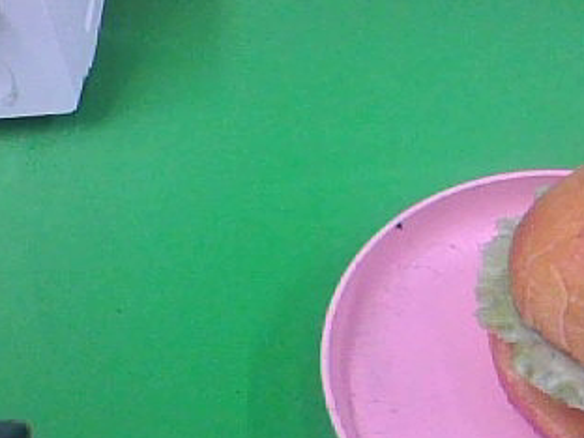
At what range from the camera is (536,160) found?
19.45 inches

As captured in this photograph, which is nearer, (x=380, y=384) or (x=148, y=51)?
(x=380, y=384)

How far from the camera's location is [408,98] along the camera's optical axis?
53.3 cm

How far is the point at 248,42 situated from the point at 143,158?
0.111 metres

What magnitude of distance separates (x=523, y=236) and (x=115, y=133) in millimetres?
266

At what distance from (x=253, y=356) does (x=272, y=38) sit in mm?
232

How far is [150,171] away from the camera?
0.508 m

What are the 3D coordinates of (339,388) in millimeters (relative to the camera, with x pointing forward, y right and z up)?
(378, 19, -69)

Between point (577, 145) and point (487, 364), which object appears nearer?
point (487, 364)

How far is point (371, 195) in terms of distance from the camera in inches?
19.09

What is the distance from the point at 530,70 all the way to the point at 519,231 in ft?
0.709

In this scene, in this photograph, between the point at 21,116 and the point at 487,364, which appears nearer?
the point at 487,364

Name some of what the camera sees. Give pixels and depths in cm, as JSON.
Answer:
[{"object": "pink round plate", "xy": [425, 416], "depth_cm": 38.4}]

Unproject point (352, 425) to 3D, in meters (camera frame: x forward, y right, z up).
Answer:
(0.373, 0.024, -0.083)

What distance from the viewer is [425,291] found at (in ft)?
1.393

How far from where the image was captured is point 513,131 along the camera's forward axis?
0.509m

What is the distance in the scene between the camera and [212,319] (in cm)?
44.0

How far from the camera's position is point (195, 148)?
51.7 cm
